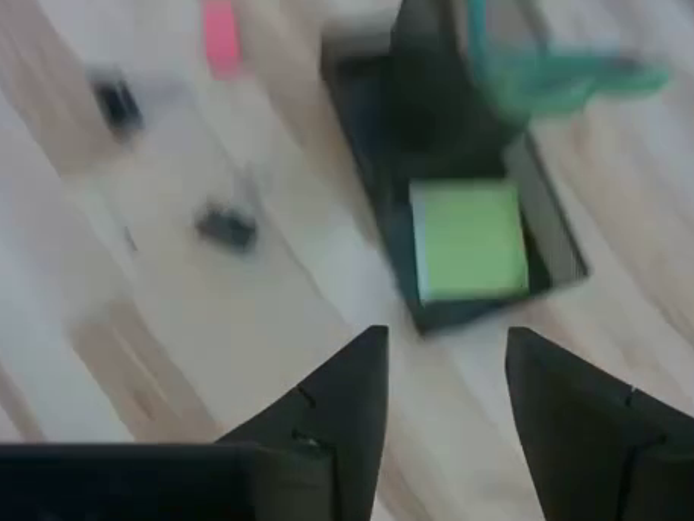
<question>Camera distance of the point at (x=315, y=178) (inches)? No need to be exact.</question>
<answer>13 in</answer>
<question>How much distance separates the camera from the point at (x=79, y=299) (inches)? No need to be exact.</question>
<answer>12 in</answer>
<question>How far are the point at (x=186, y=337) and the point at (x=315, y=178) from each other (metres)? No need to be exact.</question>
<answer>0.13 m</answer>
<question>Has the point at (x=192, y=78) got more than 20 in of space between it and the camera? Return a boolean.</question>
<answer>false</answer>
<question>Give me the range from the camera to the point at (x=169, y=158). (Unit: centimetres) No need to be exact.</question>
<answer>32 cm</answer>
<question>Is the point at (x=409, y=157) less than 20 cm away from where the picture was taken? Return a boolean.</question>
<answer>false</answer>
